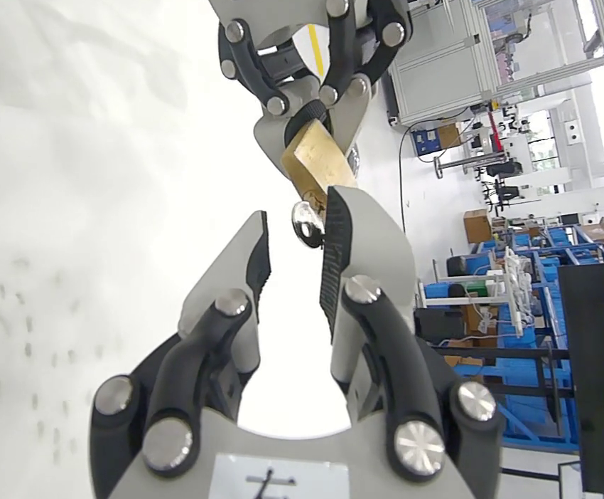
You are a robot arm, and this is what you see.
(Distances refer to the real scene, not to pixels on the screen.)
Can you measure the spot at pixel [488, 420] to the spot at pixel [510, 49]? -> 3.769 m.
Can you measure the lock @ [313, 160] to the spot at pixel [565, 178]? -> 6.577 m.
Can you measure the spot at pixel [9, 106] to the spot at pixel [256, 156]? -> 0.222 m.
Can you measure the spot at pixel [228, 322] to the spot at pixel [15, 62]? -> 0.228 m.
Where along the depth axis is the lock @ [313, 160], counting from the camera? -> 0.137 m.
